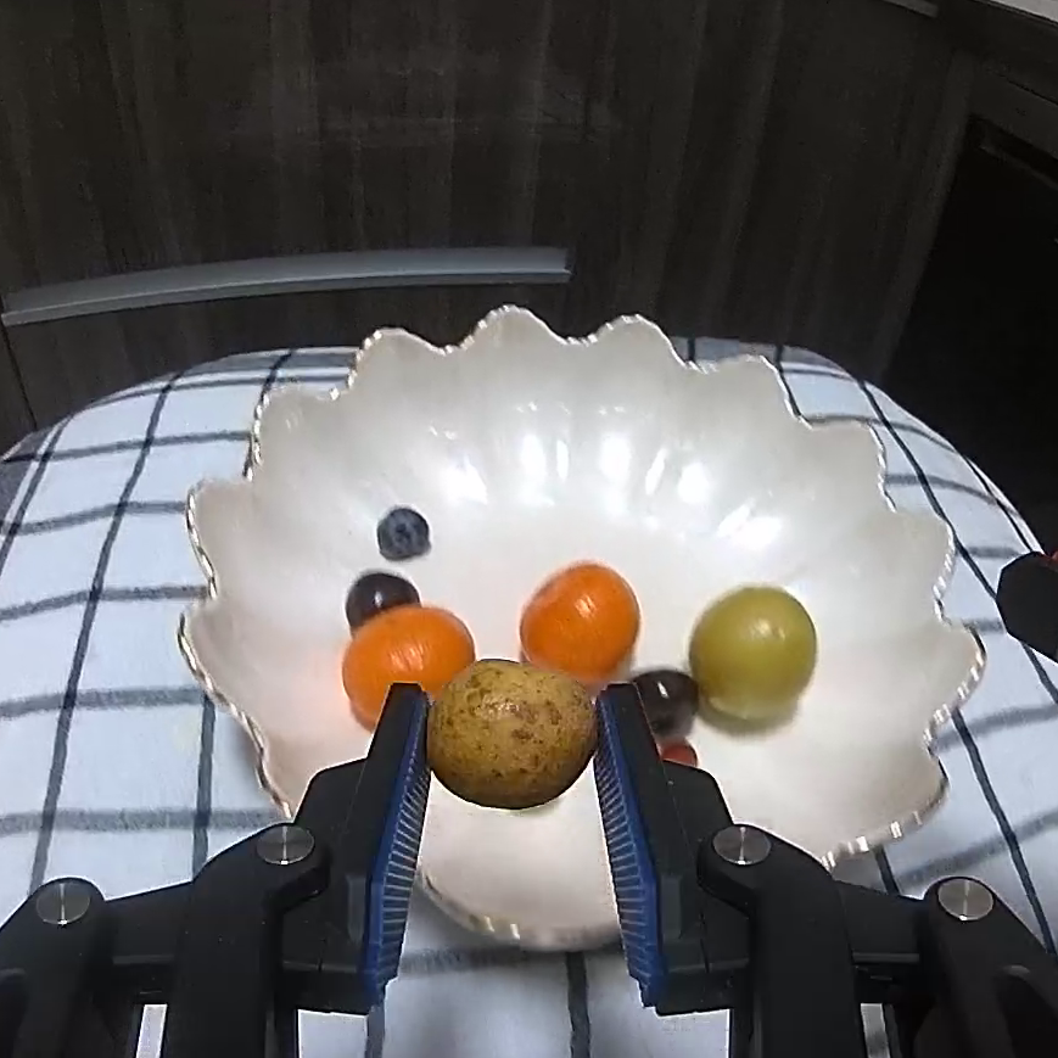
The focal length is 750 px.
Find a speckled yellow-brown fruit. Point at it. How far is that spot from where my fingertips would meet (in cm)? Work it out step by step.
Where the fingertips would meet: at (508, 711), depth ~ 13.1 cm
Speckled yellow-brown fruit: at (511, 735), depth ~ 10.6 cm
Forward = object depth - fingertip depth = 10.6 - 13.1 = -2.5 cm
Right of the fingertips ~ 0.0 cm
Down from the fingertips ~ -0.3 cm
Distance = sqrt(forward**2 + right**2 + down**2) = sqrt((-2.5)**2 + 0.0**2 + (-0.3)**2) = 2.5 cm
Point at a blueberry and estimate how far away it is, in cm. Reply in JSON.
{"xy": [402, 531], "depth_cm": 31.1}
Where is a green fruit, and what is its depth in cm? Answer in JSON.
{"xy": [753, 650], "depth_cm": 24.4}
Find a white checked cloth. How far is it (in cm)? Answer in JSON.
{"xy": [59, 735], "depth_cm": 24.2}
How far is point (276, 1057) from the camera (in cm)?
4.6
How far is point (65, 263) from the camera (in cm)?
60.3
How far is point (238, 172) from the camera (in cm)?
58.6
